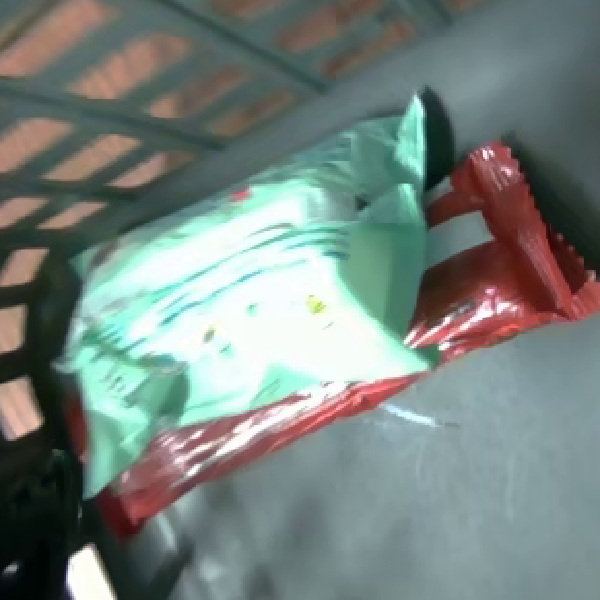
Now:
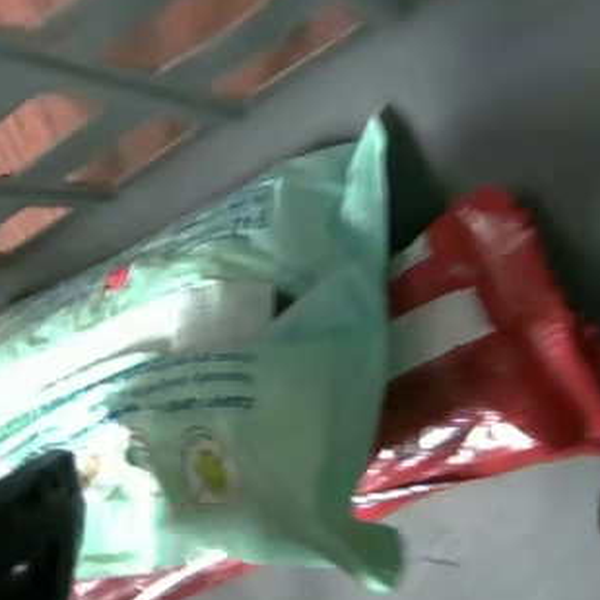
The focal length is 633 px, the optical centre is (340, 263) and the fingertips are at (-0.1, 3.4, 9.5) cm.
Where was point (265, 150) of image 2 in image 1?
[339, 118]
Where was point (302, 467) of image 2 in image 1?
[375, 306]
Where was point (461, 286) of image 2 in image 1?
[472, 209]
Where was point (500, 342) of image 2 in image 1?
[497, 246]
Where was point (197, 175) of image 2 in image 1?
[288, 134]
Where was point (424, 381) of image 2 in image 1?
[446, 272]
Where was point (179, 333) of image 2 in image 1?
[297, 217]
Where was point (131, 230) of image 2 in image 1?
[233, 174]
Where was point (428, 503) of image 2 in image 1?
[441, 378]
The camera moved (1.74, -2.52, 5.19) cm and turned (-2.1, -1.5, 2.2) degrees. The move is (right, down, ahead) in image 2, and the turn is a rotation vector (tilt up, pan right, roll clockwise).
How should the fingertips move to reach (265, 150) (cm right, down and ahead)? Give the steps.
Same point in image 1: (339, 118)
Lens distortion: small
Corrected for the turn = (339, 118) rotated by (2.1, 1.5, -2.2) degrees = (350, 93)
Disparity in x = 350 - 265 = 85 px
Pixels from centre = 350 - 340 = 10 px
Depth = (focal length * move right - pixels from centre * move ahead) / disparity = (633 * 1.74 - 10 * 5.19) / 85 = (1101.42 - 51.9) / 85 = 1049.52 / 85 = 12.3 cm
Right of the camera = (x - centre x) * depth / focal length = (265 - 340) * 12.3 / 633 = -1.5 cm
Down from the camera = (y - centre y) * depth / focal length = (150 - 263) * 12.3 / 633 = -2.2 cm
From the fingertips = (right, down, depth) - fingertips = (-1.5, -2.2, 12.3) - (-0.1, 3.4, 9.5) = (-1.4, -5.6, 2.8) cm
Between the fingers? no
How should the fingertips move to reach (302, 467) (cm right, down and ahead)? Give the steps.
Same point in image 1: (375, 306)
Lens distortion: small
Corrected for the turn = (375, 306) rotated by (2.1, 1.5, -2.2) degrees = (393, 281)
Disparity in y = 281 - 467 = -186 px
Pixels from centre = 281 - 263 = 18 px
Depth = (focal length * move down - pixels from centre * move ahead) / disparity = (633 * (-2.52) - 18 * 5.19) / (-186) = (-1595.16 - 93.42) / (-186) = -1688.58 / (-186) = 9.1 cm
Right of the camera = (x - centre x) * depth / focal length = (302 - 340) * 9.1 / 633 = -0.5 cm
Down from the camera = (y - centre y) * depth / focal length = (467 - 263) * 9.1 / 633 = 2.9 cm
From the fingertips = (right, down, depth) - fingertips = (-0.5, 2.9, 9.1) - (-0.1, 3.4, 9.5) = (-0.4, -0.5, -0.4) cm
Between the fingers? yes
